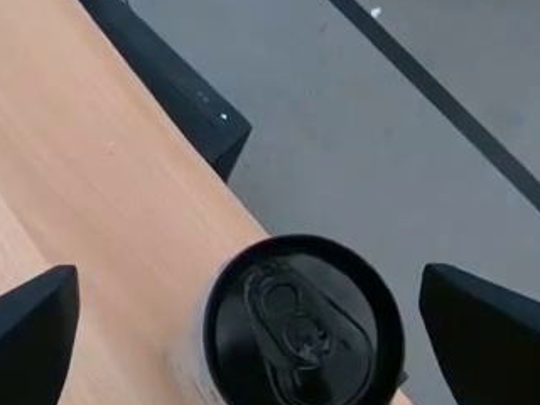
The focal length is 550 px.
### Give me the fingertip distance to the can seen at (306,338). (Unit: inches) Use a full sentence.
From the fingertips, the distance to the can seen at (306,338) comes to 1.7 in.

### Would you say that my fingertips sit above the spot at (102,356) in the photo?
Yes.

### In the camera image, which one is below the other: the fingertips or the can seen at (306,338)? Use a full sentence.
The can seen at (306,338) appears below the fingertips in the camera image.

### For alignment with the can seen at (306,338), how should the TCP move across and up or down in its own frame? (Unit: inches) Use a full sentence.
To center the can seen at (306,338) on the tool axis, the gripper moves 0.6 in right and 1.2 in down.

